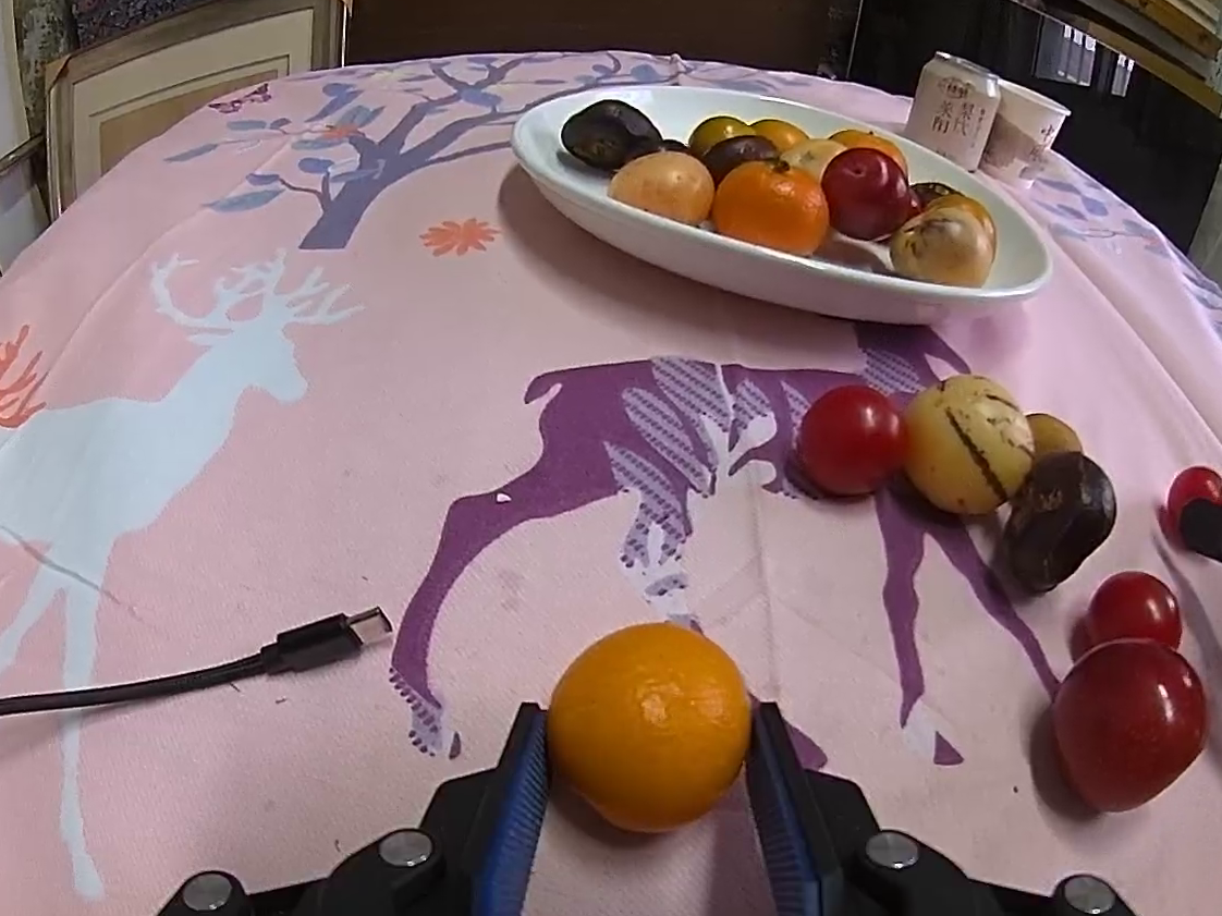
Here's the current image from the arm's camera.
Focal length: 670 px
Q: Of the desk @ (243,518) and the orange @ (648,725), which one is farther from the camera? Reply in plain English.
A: I think the desk.
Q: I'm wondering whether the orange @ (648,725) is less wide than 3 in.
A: yes
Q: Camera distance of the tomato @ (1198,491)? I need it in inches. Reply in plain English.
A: Its depth is about 7.0 in.
